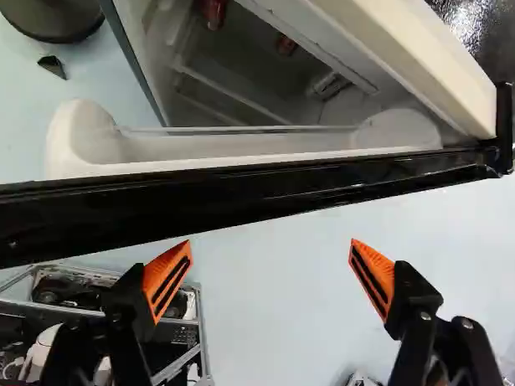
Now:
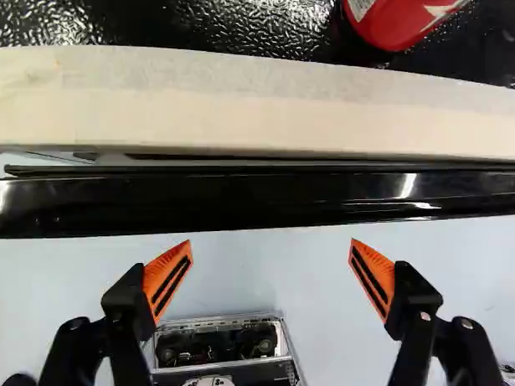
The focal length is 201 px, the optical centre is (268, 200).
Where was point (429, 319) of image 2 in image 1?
on the gripper
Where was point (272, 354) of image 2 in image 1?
[176, 323]
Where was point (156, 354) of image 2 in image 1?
[32, 293]
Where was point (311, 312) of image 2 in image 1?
[229, 294]
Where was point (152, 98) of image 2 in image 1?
out of view
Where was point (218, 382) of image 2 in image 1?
hidden
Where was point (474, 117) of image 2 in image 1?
[434, 44]
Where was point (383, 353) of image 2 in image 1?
[282, 349]
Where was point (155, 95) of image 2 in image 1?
out of view
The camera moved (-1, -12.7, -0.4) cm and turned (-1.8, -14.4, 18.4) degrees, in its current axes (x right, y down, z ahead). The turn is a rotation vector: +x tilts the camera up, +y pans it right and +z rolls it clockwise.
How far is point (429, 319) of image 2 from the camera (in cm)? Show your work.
Match in image 1: it moves with the camera, so can't triangulate
Estimated depth ~ 10.2 cm
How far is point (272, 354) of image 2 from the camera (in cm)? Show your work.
Match in image 1: (176, 323)
Lens distortion: small
With the camera's turn undone = (176, 323) rotated by (1.8, 14.4, -18.4) degrees = (270, 322)
Shift in y = 322 - 354 = -32 px
Pixels from centre = 322 - 200 = 122 px
Depth = (focal length * move down - pixels from centre * move ahead) / shift = (201 * (-12.7) - 122 * (-0.4)) / (-32) = (-2552.7 - (-48.8)) / (-32) = -2503.9 / (-32) = 78.2 cm
